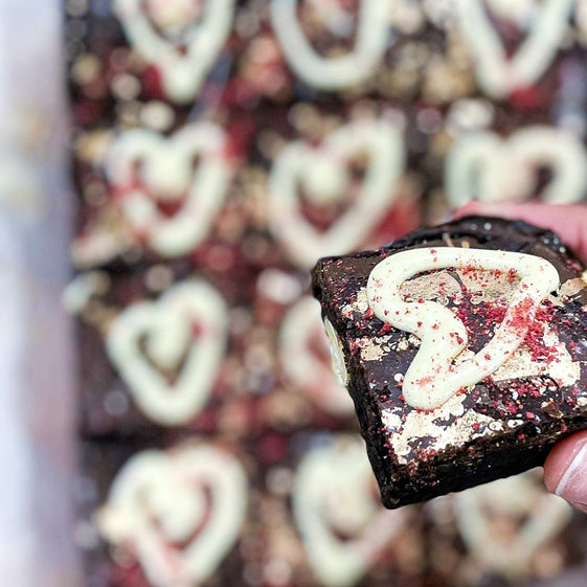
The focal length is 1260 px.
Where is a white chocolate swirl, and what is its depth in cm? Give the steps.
Pixel: (444, 322)
Endpoints: (404, 377), (550, 264)
Span in the image = √((550 - 404)² + (377 - 264)²) = 185 px
Physical span ≈ 3.6 cm
Depth = focal length × physical span / span in the image = 1260 × 3.6 / 185 = 24.5 cm
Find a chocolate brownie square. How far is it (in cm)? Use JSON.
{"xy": [475, 355], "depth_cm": 23.9}
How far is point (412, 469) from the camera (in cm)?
22.9
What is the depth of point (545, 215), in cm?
31.0
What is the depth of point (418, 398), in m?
0.233
